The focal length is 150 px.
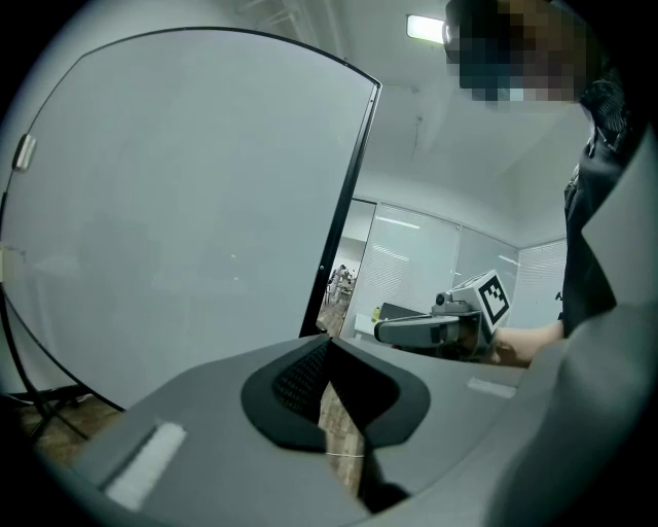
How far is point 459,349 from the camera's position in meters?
0.163

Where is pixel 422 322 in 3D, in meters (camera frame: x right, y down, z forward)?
(0.119, 0.079, 0.176)

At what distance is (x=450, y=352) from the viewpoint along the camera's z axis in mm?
169

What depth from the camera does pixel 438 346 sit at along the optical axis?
0.169 meters

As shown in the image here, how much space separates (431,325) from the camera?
17.0 cm

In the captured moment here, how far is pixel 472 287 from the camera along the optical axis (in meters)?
0.169

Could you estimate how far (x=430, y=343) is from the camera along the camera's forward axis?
0.170 meters

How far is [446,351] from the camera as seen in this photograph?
172 millimetres

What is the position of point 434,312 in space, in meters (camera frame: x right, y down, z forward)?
(0.172, 0.084, 0.221)

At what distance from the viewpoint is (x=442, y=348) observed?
17.4 centimetres

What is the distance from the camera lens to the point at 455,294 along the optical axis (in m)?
0.201
